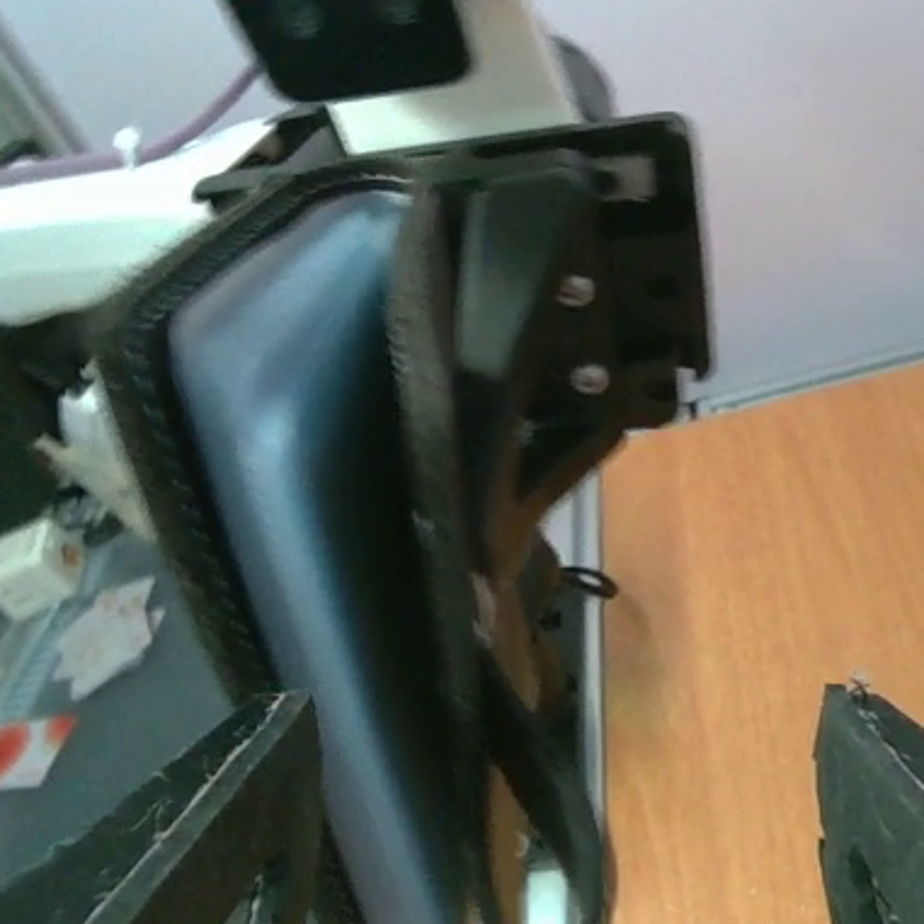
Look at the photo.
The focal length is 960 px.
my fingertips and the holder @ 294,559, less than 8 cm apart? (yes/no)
yes

